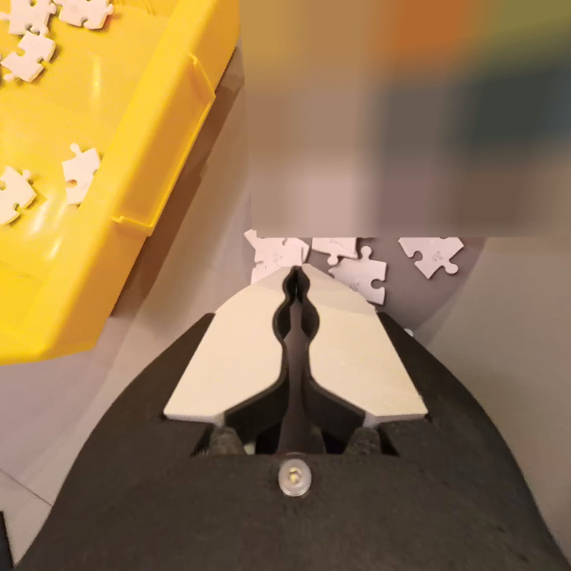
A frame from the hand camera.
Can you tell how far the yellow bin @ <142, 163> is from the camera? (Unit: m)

0.119m

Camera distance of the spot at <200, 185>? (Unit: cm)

16.7cm

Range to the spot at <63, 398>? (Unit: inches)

6.5in

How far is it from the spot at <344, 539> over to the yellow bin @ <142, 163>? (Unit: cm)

13.9cm

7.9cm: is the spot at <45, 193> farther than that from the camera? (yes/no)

Yes

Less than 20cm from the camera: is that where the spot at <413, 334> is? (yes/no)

Yes

